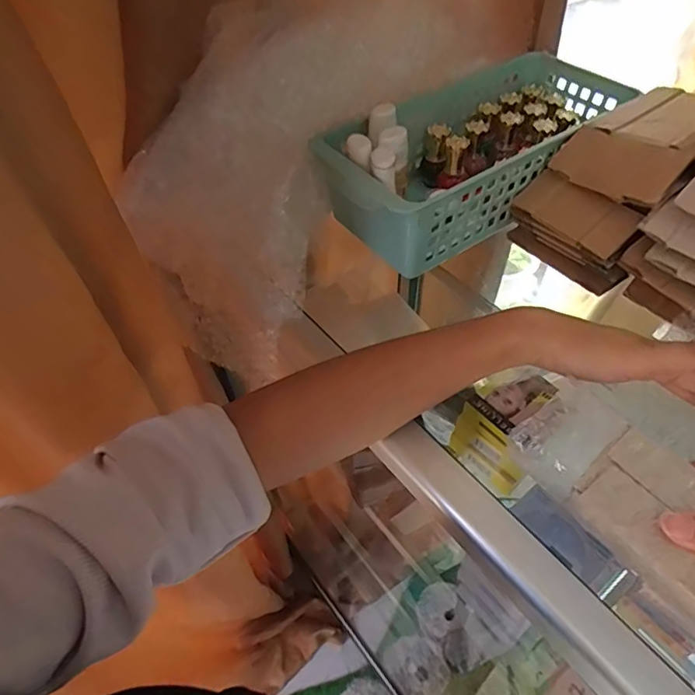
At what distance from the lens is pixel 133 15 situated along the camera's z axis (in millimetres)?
351

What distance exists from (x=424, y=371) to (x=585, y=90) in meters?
0.39

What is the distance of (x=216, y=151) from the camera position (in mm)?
432

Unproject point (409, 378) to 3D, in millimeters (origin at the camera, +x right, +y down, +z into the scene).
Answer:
(39, 19, 317)

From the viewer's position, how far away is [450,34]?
57.5cm

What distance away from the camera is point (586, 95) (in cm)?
51.3

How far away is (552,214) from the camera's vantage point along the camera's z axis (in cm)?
42.8

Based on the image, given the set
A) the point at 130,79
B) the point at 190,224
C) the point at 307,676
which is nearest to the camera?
the point at 130,79

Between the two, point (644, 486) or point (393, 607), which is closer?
point (644, 486)

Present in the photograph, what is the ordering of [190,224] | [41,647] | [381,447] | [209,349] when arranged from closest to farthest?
[41,647], [381,447], [190,224], [209,349]

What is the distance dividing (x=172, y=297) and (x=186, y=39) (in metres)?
0.22

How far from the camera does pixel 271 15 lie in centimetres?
44.1

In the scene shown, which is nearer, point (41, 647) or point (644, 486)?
point (41, 647)

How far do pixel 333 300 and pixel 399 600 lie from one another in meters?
0.77

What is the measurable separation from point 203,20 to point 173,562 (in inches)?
15.79

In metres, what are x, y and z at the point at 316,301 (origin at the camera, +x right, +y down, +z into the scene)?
(-0.047, -0.070, 0.765)

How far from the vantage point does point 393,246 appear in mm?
413

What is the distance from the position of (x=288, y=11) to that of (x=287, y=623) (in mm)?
1138

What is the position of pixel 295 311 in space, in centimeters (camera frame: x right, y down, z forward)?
(-4.3, -3.0, 41.6)

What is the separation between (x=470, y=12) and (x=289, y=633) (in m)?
1.21

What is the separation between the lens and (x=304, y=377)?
328 millimetres

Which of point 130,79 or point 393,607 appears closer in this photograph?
point 130,79

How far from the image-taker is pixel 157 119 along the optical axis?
0.45 meters
